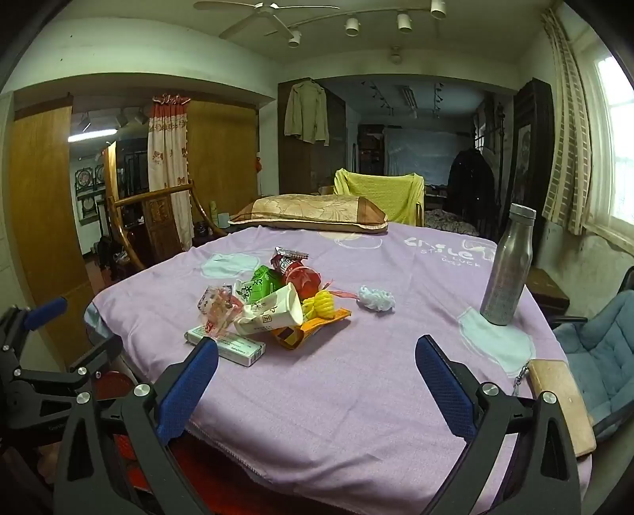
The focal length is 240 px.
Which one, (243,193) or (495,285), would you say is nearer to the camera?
(495,285)

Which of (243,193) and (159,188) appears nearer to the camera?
(159,188)

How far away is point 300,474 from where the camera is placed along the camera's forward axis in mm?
160

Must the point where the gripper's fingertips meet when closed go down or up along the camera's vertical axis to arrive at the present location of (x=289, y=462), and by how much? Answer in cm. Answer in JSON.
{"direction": "down", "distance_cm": 13.6}

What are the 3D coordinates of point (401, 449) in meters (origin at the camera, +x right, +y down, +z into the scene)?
(0.076, 0.163, 0.169)

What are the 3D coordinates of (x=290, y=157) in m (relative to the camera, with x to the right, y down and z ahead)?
(-0.324, -1.291, 2.582)

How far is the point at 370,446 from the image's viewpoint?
0.578 feet

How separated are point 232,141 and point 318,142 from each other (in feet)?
3.21

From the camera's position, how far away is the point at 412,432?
0.19 meters

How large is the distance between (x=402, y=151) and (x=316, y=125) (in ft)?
10.46

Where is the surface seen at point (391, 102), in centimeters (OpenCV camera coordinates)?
(130.8, -302.3, 349.2)

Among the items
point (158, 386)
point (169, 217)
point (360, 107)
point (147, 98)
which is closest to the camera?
point (158, 386)

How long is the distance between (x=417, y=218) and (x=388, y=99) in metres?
3.36

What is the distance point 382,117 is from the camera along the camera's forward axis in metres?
4.52

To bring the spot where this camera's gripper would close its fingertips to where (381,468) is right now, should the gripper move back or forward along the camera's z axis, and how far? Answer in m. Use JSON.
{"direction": "forward", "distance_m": 0.023}

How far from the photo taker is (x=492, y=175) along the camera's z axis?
6.235ft

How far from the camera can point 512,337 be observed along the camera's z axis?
0.30m

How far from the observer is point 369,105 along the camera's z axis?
3.77 metres

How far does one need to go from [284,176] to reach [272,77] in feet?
4.20

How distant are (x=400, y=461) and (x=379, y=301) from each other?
26.1cm

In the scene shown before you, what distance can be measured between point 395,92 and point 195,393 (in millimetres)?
4294

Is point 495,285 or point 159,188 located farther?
point 159,188

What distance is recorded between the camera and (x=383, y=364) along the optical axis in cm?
29.1

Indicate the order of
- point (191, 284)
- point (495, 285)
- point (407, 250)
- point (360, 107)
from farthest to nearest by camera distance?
point (360, 107), point (407, 250), point (191, 284), point (495, 285)

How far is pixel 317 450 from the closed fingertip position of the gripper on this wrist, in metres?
0.13

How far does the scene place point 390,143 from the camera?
15.438 ft

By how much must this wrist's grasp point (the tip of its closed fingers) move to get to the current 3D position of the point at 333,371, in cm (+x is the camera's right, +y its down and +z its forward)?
(1.7, 8.7, 15.2)
